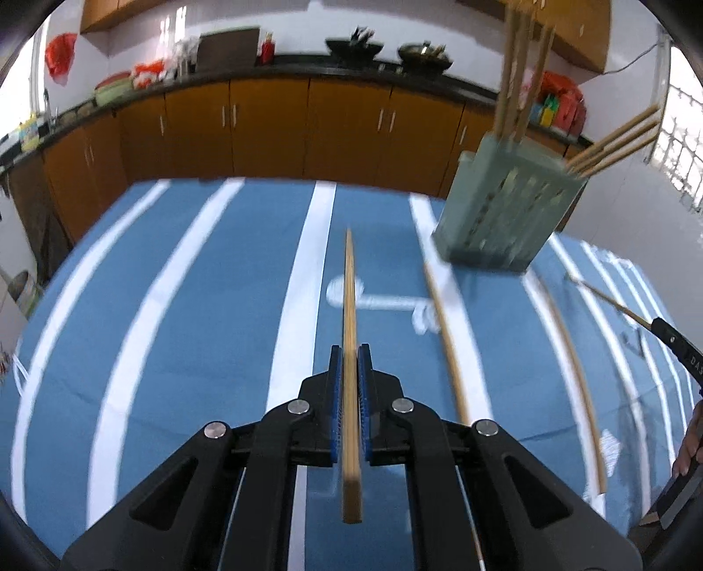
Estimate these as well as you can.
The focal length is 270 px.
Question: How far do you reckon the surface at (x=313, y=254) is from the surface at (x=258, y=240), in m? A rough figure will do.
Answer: roughly 0.06 m

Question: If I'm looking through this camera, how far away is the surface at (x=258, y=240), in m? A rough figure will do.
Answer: roughly 0.27 m

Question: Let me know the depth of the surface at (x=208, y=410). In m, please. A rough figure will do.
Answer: roughly 0.15 m

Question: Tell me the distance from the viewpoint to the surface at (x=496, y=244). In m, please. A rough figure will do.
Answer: roughly 0.26 m

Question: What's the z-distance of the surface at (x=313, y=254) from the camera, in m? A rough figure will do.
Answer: roughly 0.27 m

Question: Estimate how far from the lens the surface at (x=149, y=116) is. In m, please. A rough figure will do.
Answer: roughly 0.93 m

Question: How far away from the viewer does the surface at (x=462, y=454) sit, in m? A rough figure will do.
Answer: roughly 0.06 m

